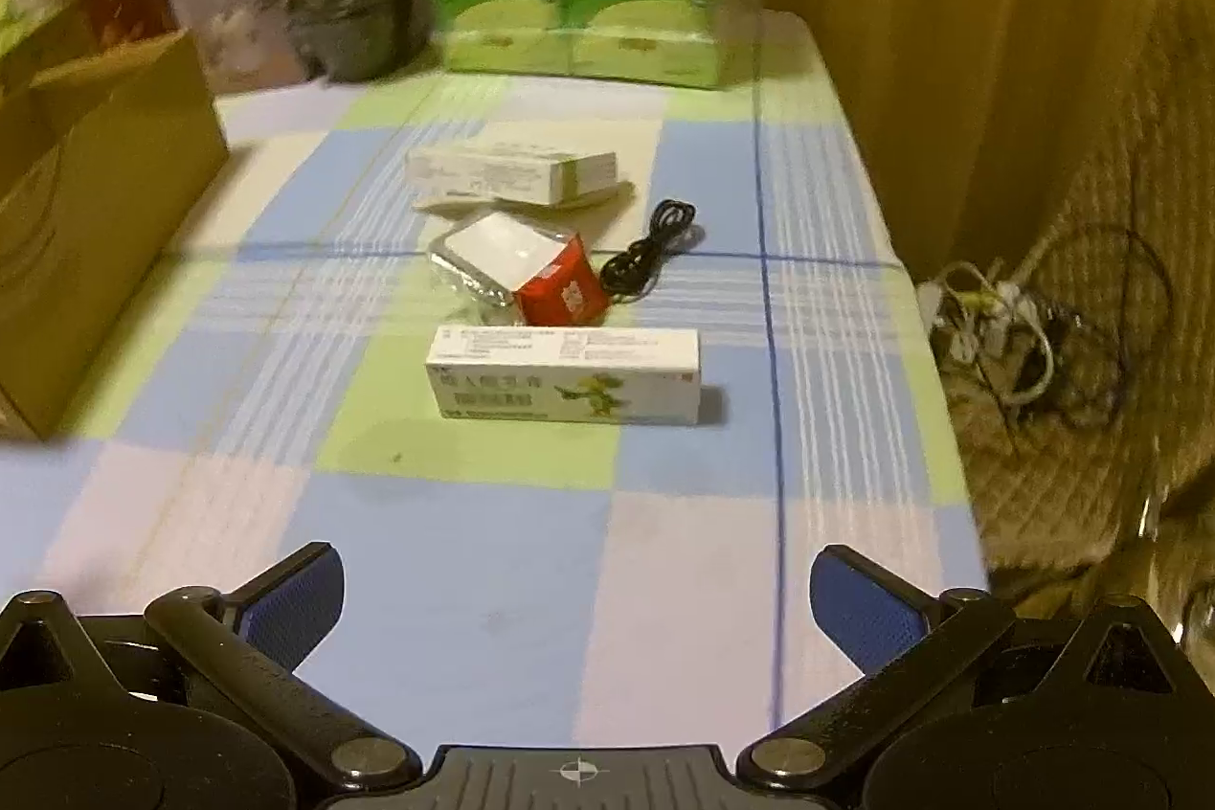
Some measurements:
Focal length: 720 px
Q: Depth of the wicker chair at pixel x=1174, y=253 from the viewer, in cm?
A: Approx. 52.0 cm.
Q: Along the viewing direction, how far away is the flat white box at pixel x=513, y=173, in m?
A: Approx. 0.412 m.
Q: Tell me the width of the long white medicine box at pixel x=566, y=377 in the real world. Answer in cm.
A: Approx. 4.6 cm.
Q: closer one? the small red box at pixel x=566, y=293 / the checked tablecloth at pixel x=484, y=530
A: The checked tablecloth.
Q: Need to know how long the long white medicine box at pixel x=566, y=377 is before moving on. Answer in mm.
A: Approx. 127 mm.
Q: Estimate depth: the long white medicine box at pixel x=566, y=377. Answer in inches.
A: Approx. 12.9 in.
